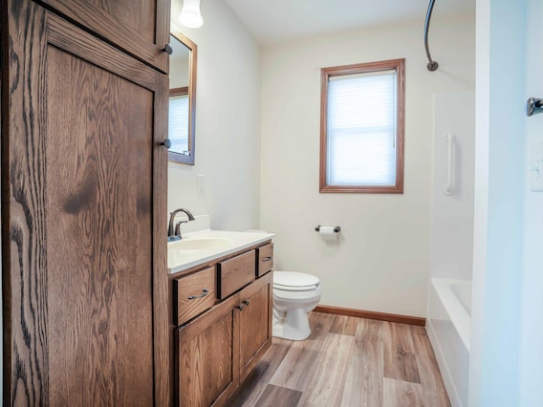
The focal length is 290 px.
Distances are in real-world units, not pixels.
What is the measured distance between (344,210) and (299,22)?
1671 mm

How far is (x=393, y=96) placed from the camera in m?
2.52

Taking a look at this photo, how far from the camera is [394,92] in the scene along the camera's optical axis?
99.1 inches

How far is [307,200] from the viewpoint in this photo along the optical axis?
277 cm

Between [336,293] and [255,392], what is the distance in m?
1.29

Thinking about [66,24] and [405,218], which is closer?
[66,24]

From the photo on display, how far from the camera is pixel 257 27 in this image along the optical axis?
2566 mm

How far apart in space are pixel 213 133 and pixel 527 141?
1.79m

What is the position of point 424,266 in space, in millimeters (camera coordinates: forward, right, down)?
(2431, 1294, 528)

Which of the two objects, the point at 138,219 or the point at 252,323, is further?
the point at 252,323

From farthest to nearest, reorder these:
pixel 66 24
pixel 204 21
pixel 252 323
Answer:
1. pixel 204 21
2. pixel 252 323
3. pixel 66 24

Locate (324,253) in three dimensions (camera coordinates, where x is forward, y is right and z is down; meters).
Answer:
(2.71, 0.50, 0.47)

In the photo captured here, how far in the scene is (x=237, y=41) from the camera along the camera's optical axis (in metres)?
2.44

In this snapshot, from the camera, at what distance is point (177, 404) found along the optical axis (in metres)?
1.04

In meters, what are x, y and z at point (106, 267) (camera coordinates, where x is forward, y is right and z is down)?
(0.77, -0.43, 0.17)

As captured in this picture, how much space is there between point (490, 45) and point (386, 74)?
176cm

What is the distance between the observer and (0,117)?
55cm

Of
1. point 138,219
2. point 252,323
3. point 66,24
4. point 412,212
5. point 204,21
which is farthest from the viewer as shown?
point 412,212

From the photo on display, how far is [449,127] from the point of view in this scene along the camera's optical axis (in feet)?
7.41

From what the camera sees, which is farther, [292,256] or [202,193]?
[292,256]

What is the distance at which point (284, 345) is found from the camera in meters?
2.14

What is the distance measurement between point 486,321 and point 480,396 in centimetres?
27

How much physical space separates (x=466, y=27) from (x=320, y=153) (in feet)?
4.92
